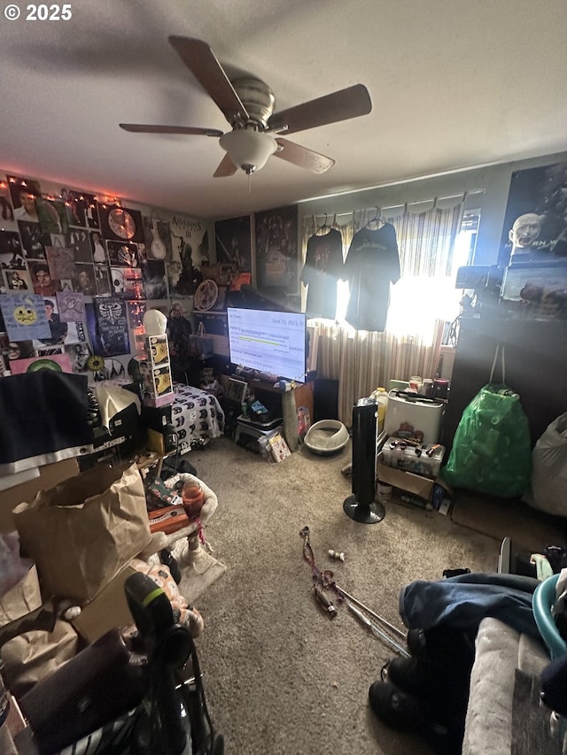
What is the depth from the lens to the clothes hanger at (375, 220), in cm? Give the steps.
Edge pixels: (379, 207), (364, 228)
Physical size parallel to the image plane ≈ 21.9 cm
Size in the image = √((379 - 364)² + (228 - 207)²) = 26 px
Focal length ≈ 310 px
Distance = focal length · physical size / size in the image = 310 · 21.9 / 26 = 261.1 cm
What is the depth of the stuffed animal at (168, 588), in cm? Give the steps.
Edge pixels: (136, 558), (202, 634)
Physical size parallel to the image plane ≈ 37.4 cm
Size in the image = √((202 - 136)² + (634 - 558)²) = 101 px
Distance = focal length · physical size / size in the image = 310 · 37.4 / 101 = 114.8 cm
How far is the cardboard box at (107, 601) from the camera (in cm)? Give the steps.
Edge pixels: (74, 628), (134, 570)
Physical size parallel to the image plane ≈ 28.7 cm
Size in the image = √((134 - 74)² + (628 - 570)²) = 83 px
Distance = focal length · physical size / size in the image = 310 · 28.7 / 83 = 107.2 cm
